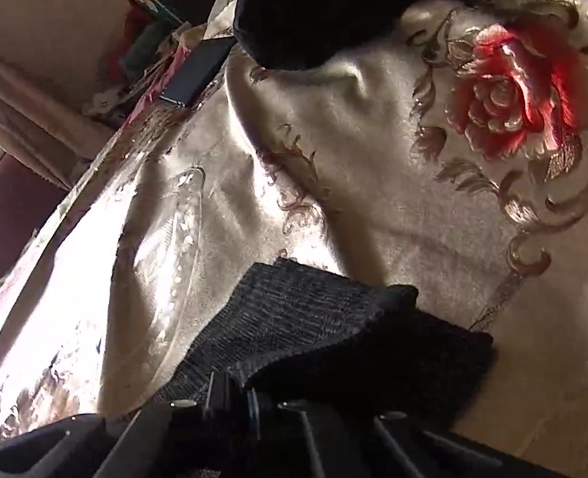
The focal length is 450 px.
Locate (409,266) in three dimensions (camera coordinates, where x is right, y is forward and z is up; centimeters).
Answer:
(5.5, 20.9, -1.2)

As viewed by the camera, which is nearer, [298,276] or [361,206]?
[298,276]

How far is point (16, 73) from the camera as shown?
1.647 m

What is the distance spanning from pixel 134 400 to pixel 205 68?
25.58 inches

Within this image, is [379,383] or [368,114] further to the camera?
[368,114]

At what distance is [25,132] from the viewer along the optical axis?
1702 millimetres

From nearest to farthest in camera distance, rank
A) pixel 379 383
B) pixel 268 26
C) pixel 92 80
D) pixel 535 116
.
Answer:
pixel 379 383
pixel 535 116
pixel 268 26
pixel 92 80

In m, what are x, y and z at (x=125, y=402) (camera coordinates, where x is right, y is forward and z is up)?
(-0.104, 0.252, -0.102)

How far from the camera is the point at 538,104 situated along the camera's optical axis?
0.194 metres

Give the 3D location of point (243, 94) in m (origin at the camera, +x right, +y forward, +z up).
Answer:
(-0.048, 0.435, 0.146)

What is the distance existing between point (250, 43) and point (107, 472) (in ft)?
1.202

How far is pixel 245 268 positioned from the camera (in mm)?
280

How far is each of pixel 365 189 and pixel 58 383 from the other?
0.312 m

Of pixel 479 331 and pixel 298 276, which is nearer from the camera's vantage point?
pixel 479 331

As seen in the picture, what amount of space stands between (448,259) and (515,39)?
0.133 meters

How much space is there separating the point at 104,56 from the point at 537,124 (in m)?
2.031

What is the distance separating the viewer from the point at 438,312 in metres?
0.183

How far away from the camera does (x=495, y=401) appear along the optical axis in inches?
5.56

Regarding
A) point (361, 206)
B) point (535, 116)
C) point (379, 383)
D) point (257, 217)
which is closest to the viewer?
point (379, 383)

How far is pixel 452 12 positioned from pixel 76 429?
0.311 m

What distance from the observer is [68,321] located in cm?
42.3

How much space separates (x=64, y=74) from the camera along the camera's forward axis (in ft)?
5.847

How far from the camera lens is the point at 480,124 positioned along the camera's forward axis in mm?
221
